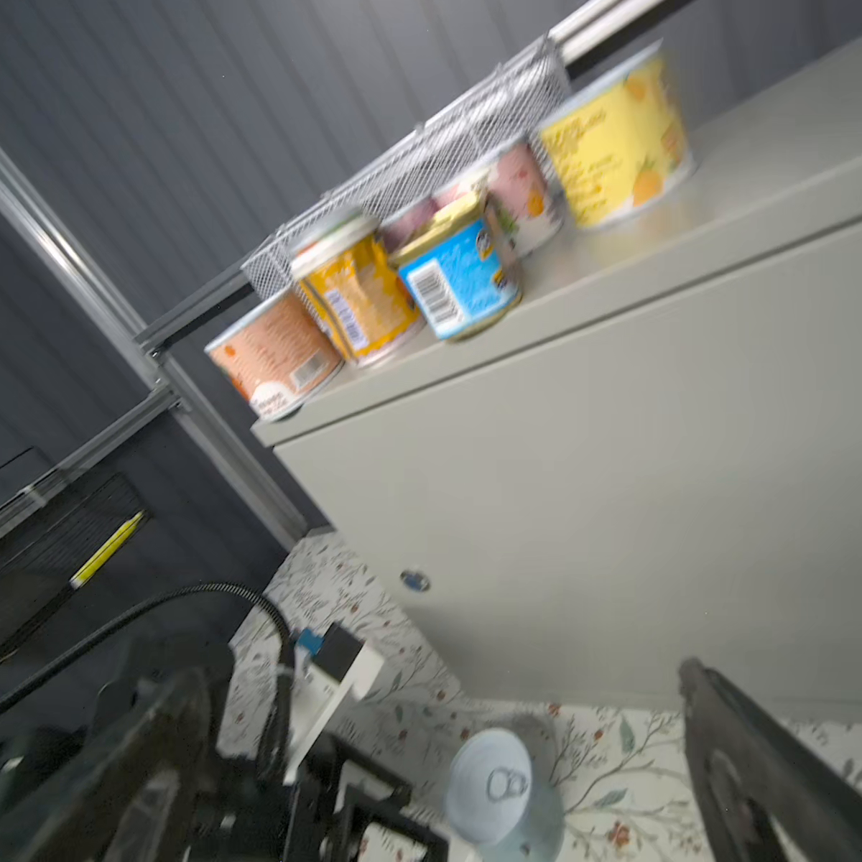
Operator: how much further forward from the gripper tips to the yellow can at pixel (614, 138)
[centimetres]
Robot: The yellow can at pixel (614, 138) is 22.5 cm ahead.
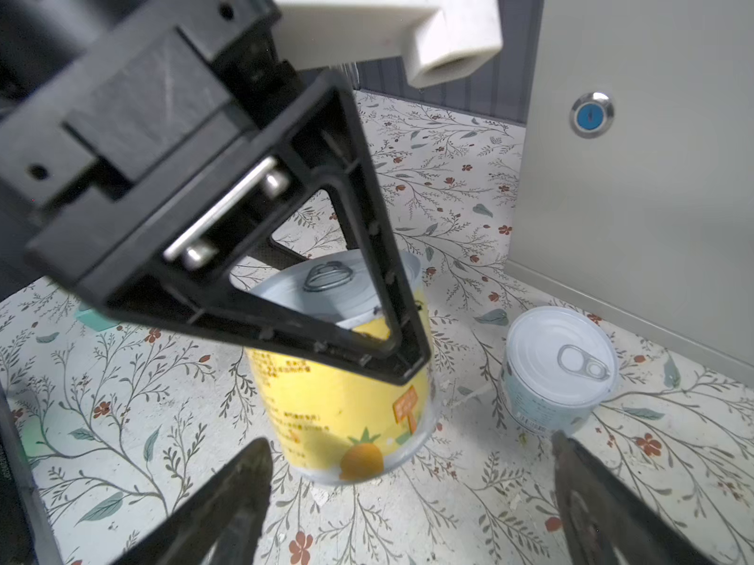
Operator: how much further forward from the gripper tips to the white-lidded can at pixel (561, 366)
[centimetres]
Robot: The white-lidded can at pixel (561, 366) is 10.9 cm ahead.
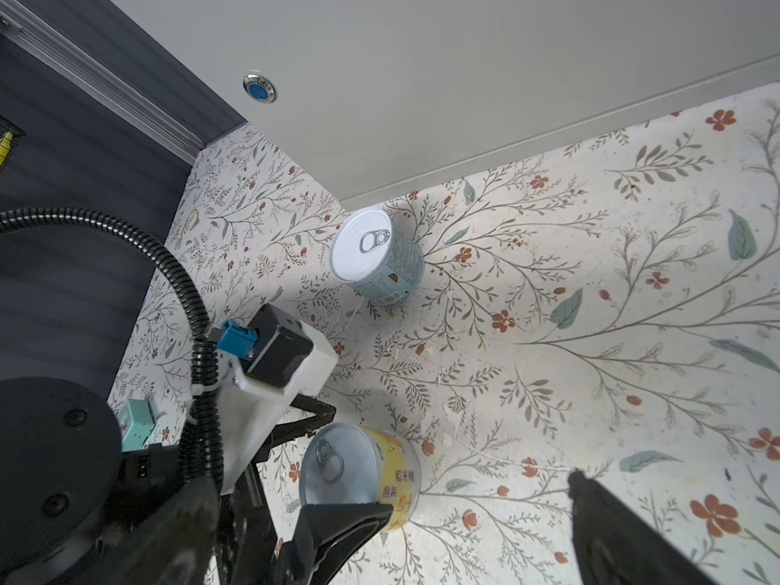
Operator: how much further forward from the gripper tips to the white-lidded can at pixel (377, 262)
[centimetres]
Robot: The white-lidded can at pixel (377, 262) is 23.7 cm ahead.
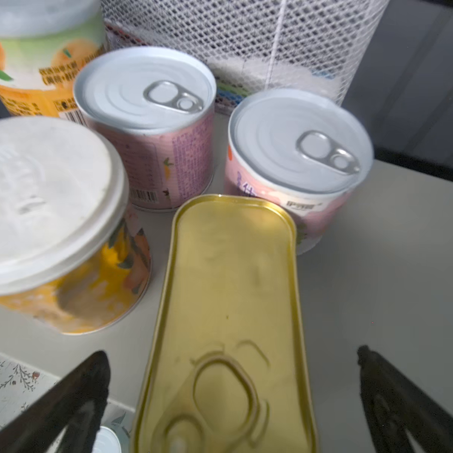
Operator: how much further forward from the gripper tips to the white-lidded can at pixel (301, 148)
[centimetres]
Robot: The white-lidded can at pixel (301, 148) is 6.7 cm ahead.
